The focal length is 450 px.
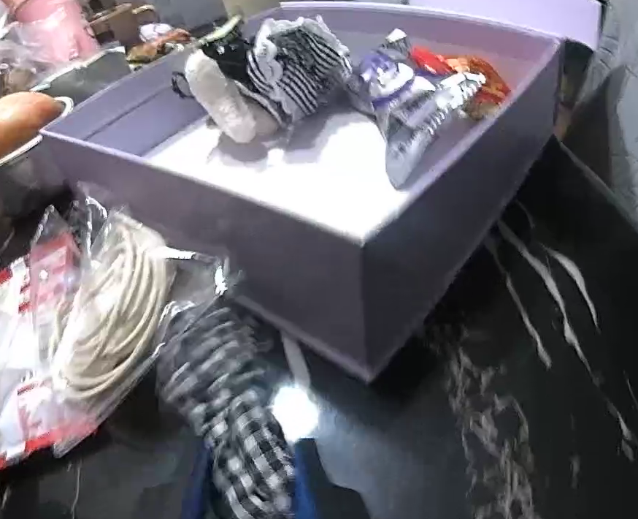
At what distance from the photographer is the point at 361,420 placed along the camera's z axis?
0.136 meters

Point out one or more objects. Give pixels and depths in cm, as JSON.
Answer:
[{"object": "white fuzzy soft toy", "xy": [223, 96], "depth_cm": 23.7}, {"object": "black-and-white striped cloth", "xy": [296, 60], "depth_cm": 24.3}, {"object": "black-and-white checked cloth", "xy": [238, 411], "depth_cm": 12.3}]

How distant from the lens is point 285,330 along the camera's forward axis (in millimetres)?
164

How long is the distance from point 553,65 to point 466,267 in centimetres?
13.6

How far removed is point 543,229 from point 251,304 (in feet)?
0.443

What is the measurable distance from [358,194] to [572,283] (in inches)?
4.17

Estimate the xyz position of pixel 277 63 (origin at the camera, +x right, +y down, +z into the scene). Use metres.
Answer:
(-0.019, -0.105, 0.224)

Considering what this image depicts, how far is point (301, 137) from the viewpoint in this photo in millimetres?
263

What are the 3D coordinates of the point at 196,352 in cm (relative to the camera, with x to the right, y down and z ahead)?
(-3.8, 2.9, 13.4)

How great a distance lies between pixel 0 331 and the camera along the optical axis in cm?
17.0

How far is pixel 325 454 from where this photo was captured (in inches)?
5.06

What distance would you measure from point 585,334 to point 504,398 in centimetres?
4.5

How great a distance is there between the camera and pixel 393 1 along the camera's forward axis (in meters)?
0.506

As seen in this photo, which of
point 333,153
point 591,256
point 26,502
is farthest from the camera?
point 333,153

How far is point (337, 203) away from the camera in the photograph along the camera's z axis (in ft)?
0.693

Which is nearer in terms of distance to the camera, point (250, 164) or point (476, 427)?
point (476, 427)

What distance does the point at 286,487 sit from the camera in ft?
0.361

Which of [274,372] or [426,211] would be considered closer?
[426,211]
